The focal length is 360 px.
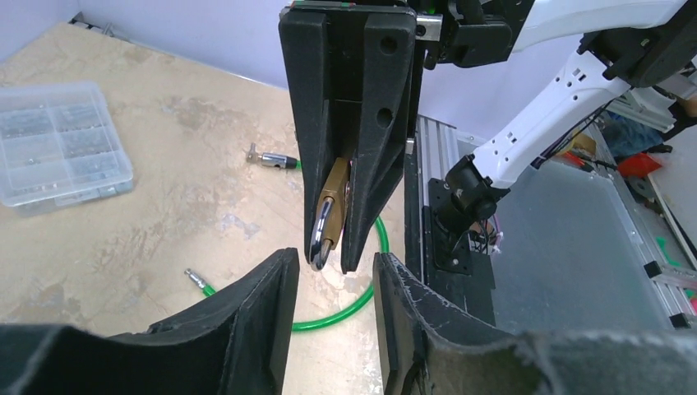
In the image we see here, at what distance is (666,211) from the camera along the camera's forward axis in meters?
2.420

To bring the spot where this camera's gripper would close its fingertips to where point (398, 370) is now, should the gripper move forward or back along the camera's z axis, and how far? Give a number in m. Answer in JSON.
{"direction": "back", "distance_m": 0.073}

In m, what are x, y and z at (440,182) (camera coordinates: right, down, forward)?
(0.176, -0.033, 0.711)

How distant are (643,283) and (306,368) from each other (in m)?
0.708

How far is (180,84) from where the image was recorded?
66.3 cm

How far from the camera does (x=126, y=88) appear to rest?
2.023 ft

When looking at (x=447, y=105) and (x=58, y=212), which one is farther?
(x=447, y=105)

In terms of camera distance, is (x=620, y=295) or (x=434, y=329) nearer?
(x=434, y=329)

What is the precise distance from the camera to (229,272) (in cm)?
47.6

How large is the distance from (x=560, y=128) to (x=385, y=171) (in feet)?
1.201

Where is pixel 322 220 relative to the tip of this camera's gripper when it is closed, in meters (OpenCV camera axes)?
(-0.007, -0.015, 0.013)

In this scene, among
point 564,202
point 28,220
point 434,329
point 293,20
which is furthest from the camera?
point 564,202

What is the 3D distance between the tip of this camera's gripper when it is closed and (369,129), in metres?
0.066

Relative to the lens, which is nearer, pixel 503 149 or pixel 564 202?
pixel 503 149

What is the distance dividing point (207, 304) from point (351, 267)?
0.357ft

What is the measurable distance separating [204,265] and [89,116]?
0.923 feet

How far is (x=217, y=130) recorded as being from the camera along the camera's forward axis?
621mm

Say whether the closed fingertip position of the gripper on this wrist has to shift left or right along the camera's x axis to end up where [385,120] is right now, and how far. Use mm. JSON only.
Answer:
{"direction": "right", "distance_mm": 23}

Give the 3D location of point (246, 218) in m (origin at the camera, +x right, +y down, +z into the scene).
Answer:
(-0.161, 0.029, 0.534)

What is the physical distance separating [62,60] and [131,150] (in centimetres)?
24.0

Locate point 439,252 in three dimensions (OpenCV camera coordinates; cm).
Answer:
(14.6, 9.0, 60.0)

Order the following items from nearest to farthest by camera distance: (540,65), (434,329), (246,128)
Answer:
(434,329), (246,128), (540,65)

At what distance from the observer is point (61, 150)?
0.468 meters

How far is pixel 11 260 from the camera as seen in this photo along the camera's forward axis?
0.406 meters

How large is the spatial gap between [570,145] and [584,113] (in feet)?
1.931

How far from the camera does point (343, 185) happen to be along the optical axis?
17.5 centimetres

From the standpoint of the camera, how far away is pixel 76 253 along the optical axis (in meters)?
0.432
